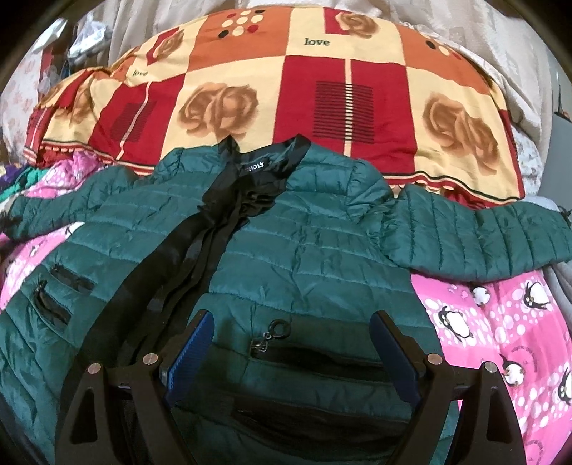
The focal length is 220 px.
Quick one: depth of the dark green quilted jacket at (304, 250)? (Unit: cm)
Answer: 22.4 cm
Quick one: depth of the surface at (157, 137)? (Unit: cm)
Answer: 41.0 cm
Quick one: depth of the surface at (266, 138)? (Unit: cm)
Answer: 38.1 cm
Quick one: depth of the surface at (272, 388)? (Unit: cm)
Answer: 11.1 cm
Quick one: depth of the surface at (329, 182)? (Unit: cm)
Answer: 34.5 cm
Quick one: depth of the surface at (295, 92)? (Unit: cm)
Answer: 35.5 cm
